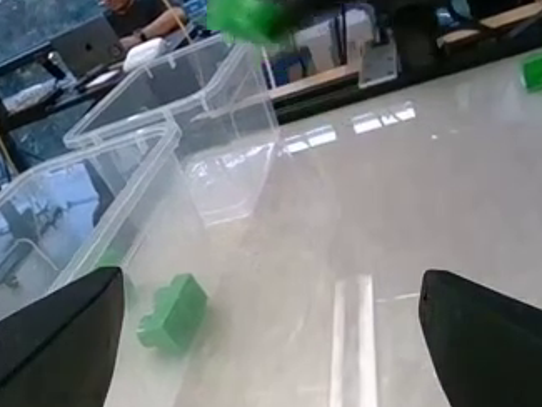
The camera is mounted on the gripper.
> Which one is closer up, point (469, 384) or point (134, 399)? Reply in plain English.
Point (469, 384), by the look of it.
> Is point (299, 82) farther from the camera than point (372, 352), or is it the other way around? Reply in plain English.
Point (299, 82) is further.
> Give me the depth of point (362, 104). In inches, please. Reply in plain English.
I'd estimate 28.1 in.
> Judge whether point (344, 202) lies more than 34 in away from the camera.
No.
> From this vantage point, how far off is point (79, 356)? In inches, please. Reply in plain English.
Its depth is about 3.1 in.
